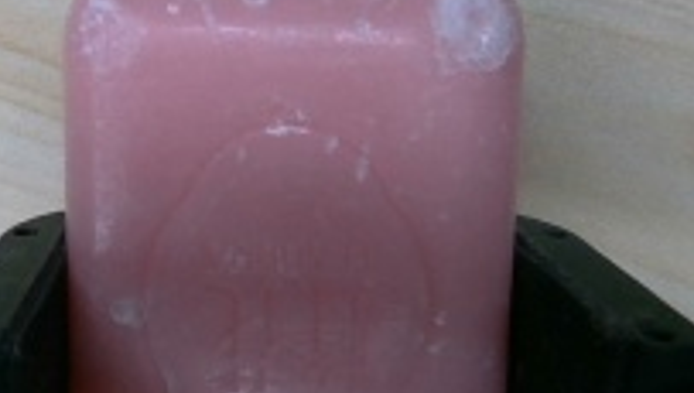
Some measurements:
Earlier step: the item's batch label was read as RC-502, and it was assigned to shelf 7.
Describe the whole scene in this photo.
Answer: A pink, rounded-edged bar that looks like soap fills the middle of the view, with an oval outline and faint markings pressed into its face. Black gripper jaws sit on its left and right sides. Behind it is a pale surface with a wood grain.
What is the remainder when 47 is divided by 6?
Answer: 5
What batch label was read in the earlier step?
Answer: The batch label was read as RC-502.
What is the distance between the camera and the spot at x=651, y=333?
Answer: 7.2 centimetres.
Tell me how far it is between the pink soap bar at x=292, y=285 and the spot at x=405, y=288.
Answer: 1.1 centimetres.
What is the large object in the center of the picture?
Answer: A pink bar of soap
Is the camera closer to the spot at x=576, y=49 than to the pink soap bar at x=292, y=285? Reply YES or NO.
Answer: NO.
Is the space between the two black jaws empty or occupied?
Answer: Occupied
